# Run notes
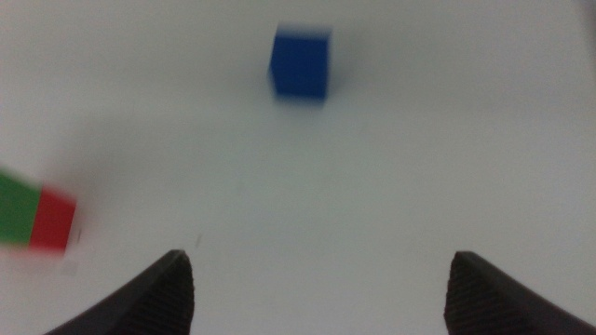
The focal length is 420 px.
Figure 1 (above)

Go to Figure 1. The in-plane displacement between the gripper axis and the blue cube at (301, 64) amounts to 0.1 inches left and 1.3 inches up.
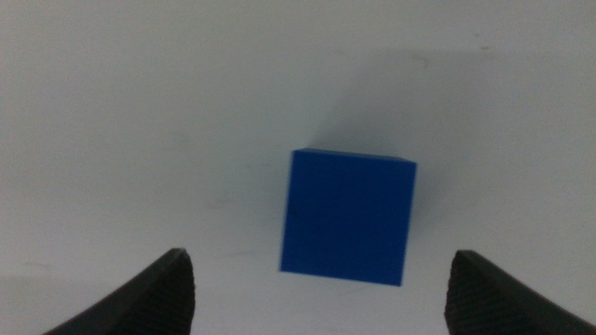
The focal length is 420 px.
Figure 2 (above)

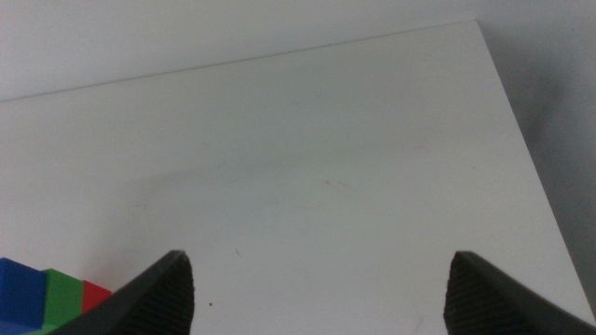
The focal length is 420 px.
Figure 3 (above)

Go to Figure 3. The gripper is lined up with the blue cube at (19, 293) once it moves 9.4 inches left and 5.8 inches down.
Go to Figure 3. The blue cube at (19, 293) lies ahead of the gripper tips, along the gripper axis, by 7.5 inches.
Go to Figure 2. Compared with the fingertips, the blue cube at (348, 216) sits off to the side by 0.5 inches right.
